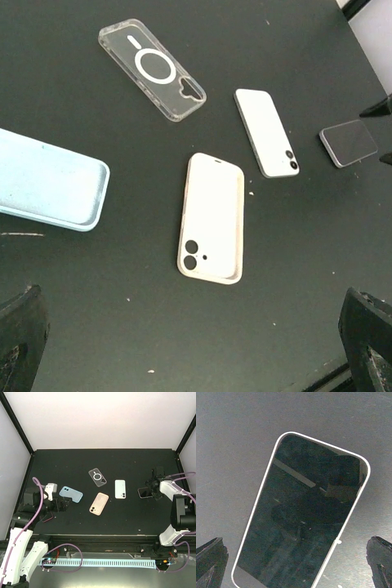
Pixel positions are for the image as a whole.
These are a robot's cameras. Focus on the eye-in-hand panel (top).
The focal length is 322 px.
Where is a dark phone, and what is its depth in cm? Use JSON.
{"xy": [348, 142], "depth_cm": 57.3}
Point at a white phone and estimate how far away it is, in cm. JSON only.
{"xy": [266, 132], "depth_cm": 47.3}
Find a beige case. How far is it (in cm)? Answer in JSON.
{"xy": [212, 217], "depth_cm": 37.5}
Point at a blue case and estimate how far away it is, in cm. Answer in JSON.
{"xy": [15, 174], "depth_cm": 29.4}
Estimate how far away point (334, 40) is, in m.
0.70
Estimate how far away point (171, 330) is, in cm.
31.0
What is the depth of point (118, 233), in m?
0.32
